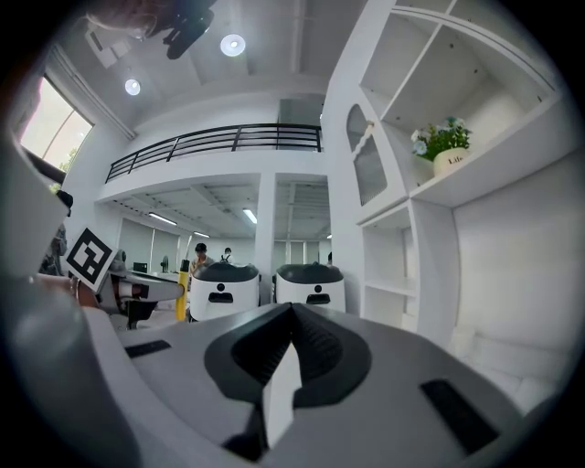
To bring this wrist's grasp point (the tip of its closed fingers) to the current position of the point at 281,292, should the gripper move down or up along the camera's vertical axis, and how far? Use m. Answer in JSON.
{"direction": "down", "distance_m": 0.366}

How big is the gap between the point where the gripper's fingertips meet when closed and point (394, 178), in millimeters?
435

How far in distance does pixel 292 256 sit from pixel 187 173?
4.552 m

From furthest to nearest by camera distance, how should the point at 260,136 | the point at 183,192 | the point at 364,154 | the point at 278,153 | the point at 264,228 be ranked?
the point at 183,192 → the point at 260,136 → the point at 278,153 → the point at 264,228 → the point at 364,154

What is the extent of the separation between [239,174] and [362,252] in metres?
2.057

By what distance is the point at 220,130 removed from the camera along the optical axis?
2299 mm

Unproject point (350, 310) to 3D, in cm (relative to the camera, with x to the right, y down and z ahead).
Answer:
(50.5, 68.4, 109.4)

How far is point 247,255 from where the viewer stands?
5.439 meters

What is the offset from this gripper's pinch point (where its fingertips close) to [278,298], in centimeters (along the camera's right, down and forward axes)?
(-11.5, 42.7, 86.2)

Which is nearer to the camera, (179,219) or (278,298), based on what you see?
(278,298)

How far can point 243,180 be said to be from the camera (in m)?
2.098

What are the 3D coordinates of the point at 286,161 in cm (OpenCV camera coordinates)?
(-12.6, -115.3, 199.8)

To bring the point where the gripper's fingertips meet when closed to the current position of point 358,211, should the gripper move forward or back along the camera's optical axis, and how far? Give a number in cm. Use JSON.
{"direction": "forward", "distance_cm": 45.2}

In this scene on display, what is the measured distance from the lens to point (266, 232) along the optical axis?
1.748 metres

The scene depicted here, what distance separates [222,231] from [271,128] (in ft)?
14.634

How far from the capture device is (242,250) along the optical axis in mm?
5460

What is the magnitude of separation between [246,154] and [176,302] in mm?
2346

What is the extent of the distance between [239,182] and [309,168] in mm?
1441

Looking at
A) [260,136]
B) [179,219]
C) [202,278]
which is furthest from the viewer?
[179,219]

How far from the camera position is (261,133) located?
2.363 metres

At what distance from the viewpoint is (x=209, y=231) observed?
17.176 ft

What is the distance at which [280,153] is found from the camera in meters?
2.018

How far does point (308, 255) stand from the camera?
5639mm

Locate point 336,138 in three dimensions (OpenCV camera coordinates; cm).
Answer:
(53.8, -122.5, 149.3)

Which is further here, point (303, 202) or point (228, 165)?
point (303, 202)

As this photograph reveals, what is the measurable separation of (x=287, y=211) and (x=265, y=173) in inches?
79.37
